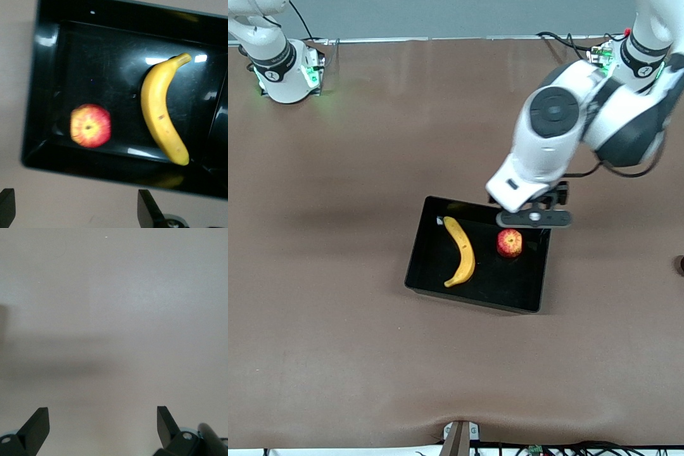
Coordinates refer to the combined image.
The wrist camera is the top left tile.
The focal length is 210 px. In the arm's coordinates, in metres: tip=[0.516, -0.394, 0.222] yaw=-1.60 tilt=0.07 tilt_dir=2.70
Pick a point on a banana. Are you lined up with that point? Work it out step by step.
Banana: at (161, 117)
Going straight down, the gripper lands at: (85, 145)
Error right in the picture ≈ 0.120 m
Error up in the picture ≈ 0.040 m
Picture right, in the arm's axes = (cos(yaw), sin(yaw)) = (cos(-1.60), sin(-1.60)) = (-0.029, -1.000)
Picture up, in the arm's axes = (-sin(yaw), cos(yaw)) = (1.000, -0.029)
Move = error right × picture right + error up × picture up = 0.120 × (-0.029, -1.000) + 0.040 × (1.000, -0.029) = (0.037, -0.121) m
Goal = tip + move = (0.516, -0.394) + (0.037, -0.121) = (0.553, -0.515) m
Length of the move = √(0.037² + (-0.121)²) = 0.127 m
Lined up (within 0.02 m)? 0.127 ≥ 0.02, so no
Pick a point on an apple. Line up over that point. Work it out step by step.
Apple: at (90, 125)
Going straight down, the gripper lands at: (85, 145)
Error right in the picture ≈ 0.007 m
Error up in the picture ≈ 0.032 m
Picture right, in the arm's axes = (cos(yaw), sin(yaw)) = (cos(-1.60), sin(-1.60)) = (-0.029, -1.000)
Picture up, in the arm's axes = (-sin(yaw), cos(yaw)) = (1.000, -0.029)
Move = error right × picture right + error up × picture up = 0.007 × (-0.029, -1.000) + 0.032 × (1.000, -0.029) = (0.032, -0.008) m
Goal = tip + move = (0.516, -0.394) + (0.032, -0.008) = (0.548, -0.402) m
Length of the move = √(0.032² + (-0.008)²) = 0.033 m
Lined up already (within 0.02 m)? 0.033 ≥ 0.02, so no
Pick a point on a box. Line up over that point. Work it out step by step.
Box: at (41, 87)
Going straight down, the gripper lands at: (85, 145)
Error right in the picture ≈ -0.067 m
Error up in the picture ≈ 0.089 m
Picture right, in the arm's axes = (cos(yaw), sin(yaw)) = (cos(-1.60), sin(-1.60)) = (-0.029, -1.000)
Picture up, in the arm's axes = (-sin(yaw), cos(yaw)) = (1.000, -0.029)
Move = error right × picture right + error up × picture up = -0.067 × (-0.029, -1.000) + 0.089 × (1.000, -0.029) = (0.091, 0.064) m
Goal = tip + move = (0.516, -0.394) + (0.091, 0.064) = (0.607, -0.330) m
Length of the move = √(0.091² + 0.064²) = 0.111 m
Lined up already (within 0.02 m)? 0.111 ≥ 0.02, so no
